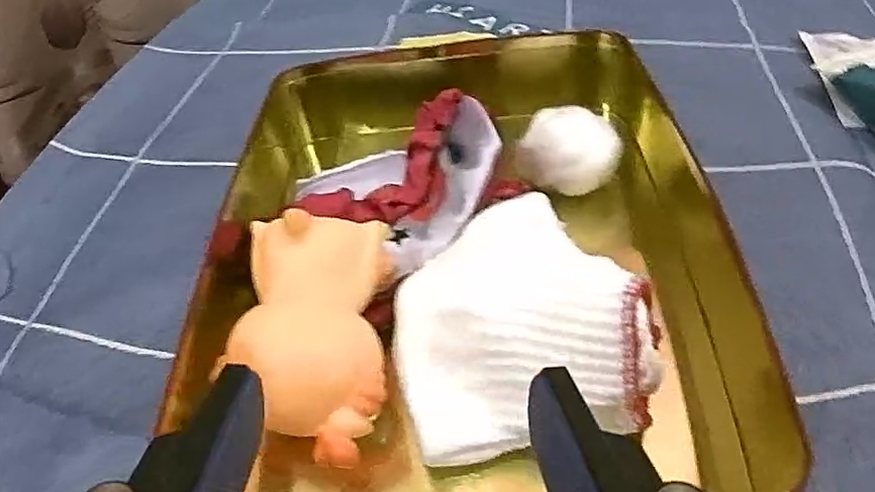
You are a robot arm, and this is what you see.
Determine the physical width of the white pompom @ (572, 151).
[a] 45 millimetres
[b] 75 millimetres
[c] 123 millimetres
[a] 45 millimetres
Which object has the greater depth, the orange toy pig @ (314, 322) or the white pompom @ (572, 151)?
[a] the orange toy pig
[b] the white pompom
[b] the white pompom
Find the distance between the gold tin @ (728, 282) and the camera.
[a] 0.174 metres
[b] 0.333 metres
[a] 0.174 metres
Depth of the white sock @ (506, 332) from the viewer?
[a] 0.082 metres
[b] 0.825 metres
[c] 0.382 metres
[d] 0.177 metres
[d] 0.177 metres
